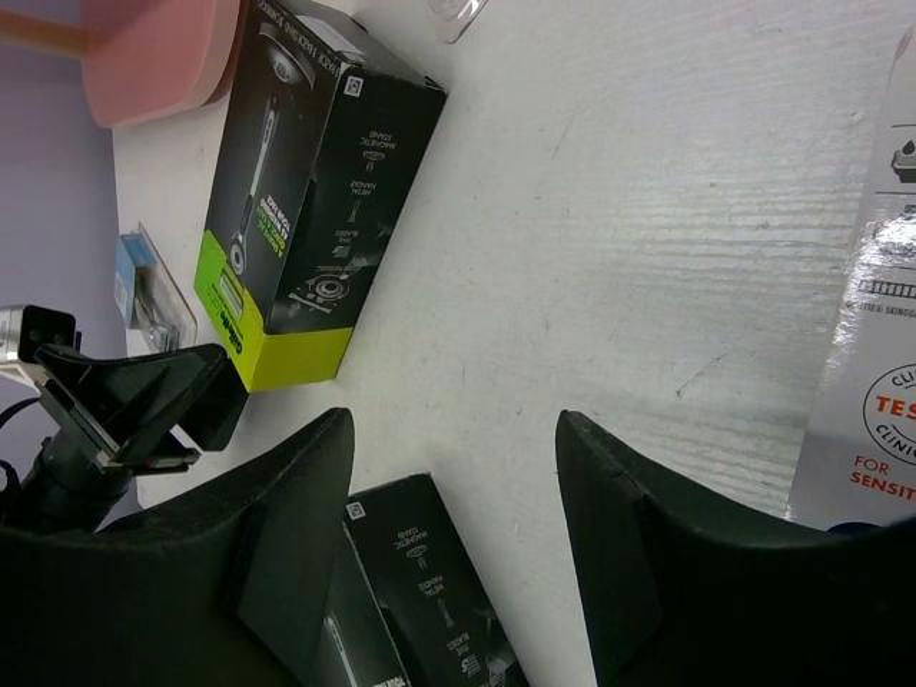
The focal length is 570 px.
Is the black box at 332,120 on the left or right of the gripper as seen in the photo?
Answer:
left
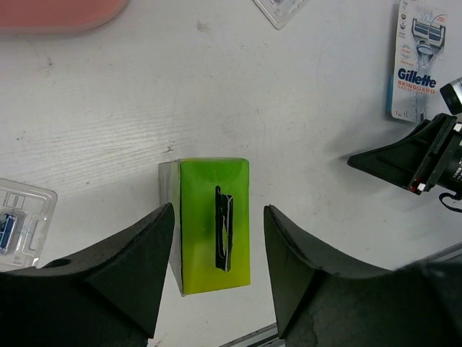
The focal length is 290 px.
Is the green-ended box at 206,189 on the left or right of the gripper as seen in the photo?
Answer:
left
